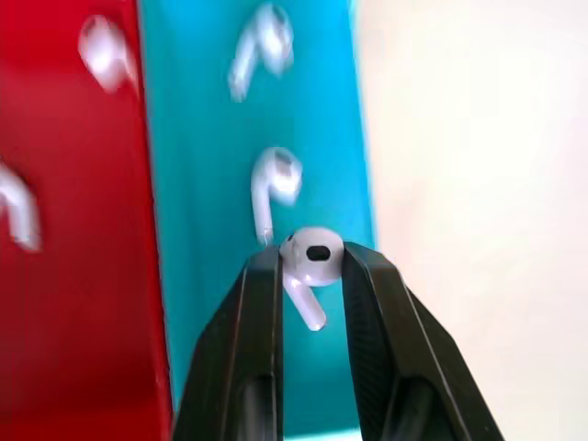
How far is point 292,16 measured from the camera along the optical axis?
157 millimetres

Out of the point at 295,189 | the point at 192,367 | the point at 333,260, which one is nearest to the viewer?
the point at 192,367

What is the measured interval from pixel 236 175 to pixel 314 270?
74 millimetres

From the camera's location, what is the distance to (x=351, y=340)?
8.0 centimetres

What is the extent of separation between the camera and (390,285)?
0.234 feet

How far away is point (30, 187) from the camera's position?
157 millimetres

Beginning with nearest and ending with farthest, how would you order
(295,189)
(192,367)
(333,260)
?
(192,367) < (333,260) < (295,189)

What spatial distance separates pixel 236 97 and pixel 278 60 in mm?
26

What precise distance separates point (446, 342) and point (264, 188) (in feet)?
0.338

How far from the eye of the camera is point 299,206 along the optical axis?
15.7 centimetres

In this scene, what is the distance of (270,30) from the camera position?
154mm

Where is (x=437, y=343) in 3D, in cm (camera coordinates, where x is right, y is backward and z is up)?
(2.5, -6.2, -2.1)

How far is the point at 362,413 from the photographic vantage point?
7.2cm

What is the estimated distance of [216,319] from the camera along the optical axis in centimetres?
6.6

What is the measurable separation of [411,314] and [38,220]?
160 mm

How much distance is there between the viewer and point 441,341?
0.063 metres

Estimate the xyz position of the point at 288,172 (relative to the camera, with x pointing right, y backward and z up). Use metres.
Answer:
(-0.001, -0.152, 0.020)

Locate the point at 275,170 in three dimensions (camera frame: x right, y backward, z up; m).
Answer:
(-0.006, -0.151, 0.020)

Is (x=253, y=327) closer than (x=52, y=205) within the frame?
Yes

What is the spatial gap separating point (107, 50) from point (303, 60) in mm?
81

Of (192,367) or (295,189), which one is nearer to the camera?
(192,367)

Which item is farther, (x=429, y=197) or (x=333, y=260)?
(x=429, y=197)
